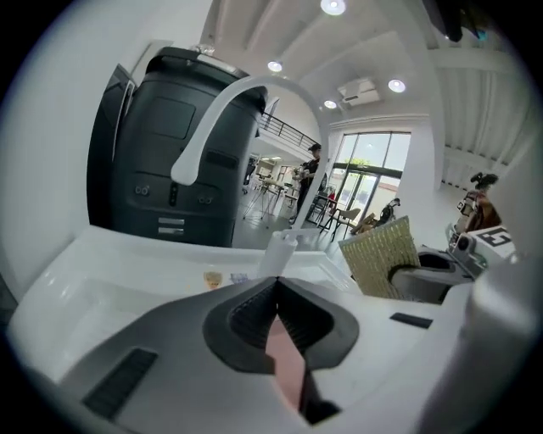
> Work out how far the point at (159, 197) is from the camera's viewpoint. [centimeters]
35.0 cm.
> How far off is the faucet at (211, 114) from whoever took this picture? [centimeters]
10.5 cm.
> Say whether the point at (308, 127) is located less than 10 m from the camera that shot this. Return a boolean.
True
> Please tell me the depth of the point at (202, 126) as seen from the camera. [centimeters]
10.7 cm.
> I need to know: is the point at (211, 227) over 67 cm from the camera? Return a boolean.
False
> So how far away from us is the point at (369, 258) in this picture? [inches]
4.7 in.
